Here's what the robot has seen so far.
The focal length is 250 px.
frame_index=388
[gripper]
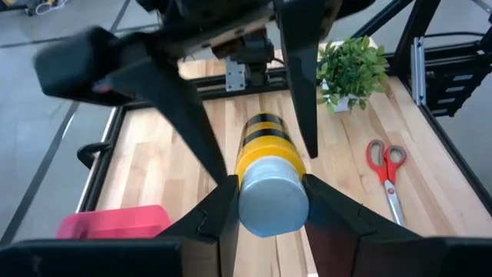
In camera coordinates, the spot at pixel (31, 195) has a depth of 1.585 metres.
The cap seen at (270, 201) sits 0.089 metres from the camera.
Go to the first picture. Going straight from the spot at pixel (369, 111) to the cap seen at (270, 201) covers 0.570 metres.
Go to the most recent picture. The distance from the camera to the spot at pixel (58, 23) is 3.063 metres.
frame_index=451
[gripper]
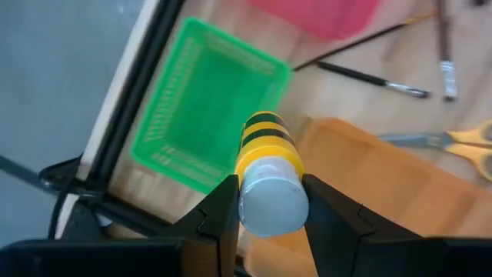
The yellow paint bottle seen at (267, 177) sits 0.088 metres from the camera.
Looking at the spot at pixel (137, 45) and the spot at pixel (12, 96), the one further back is the spot at pixel (12, 96).
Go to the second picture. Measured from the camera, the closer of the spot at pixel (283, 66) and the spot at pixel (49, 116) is the spot at pixel (283, 66).
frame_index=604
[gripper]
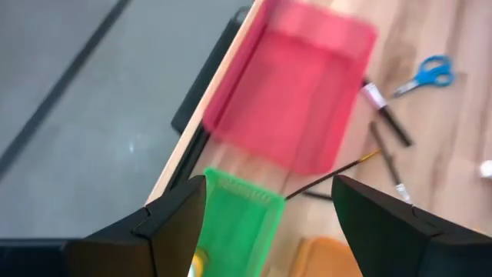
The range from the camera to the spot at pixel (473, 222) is 0.357 metres.
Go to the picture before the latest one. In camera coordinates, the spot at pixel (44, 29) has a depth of 1.116 metres.
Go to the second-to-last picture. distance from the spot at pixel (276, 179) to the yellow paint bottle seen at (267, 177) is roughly 0.003 metres
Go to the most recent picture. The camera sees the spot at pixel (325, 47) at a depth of 0.447 metres.
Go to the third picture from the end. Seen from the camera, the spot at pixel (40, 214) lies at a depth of 1.496 metres.
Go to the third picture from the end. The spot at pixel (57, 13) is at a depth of 3.252 metres.
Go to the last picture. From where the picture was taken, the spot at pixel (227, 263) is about 0.341 metres away.
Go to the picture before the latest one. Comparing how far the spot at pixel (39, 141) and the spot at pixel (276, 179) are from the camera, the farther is the spot at pixel (39, 141).
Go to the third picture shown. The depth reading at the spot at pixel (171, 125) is 1.320 metres.
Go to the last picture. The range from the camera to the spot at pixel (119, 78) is 1.413 metres.
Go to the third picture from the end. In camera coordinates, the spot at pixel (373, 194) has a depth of 0.462 metres.
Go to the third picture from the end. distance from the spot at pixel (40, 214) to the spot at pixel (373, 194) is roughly 1.853 metres
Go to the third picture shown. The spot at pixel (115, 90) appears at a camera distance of 1.390 metres.
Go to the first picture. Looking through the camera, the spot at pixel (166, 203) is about 0.497 metres away.
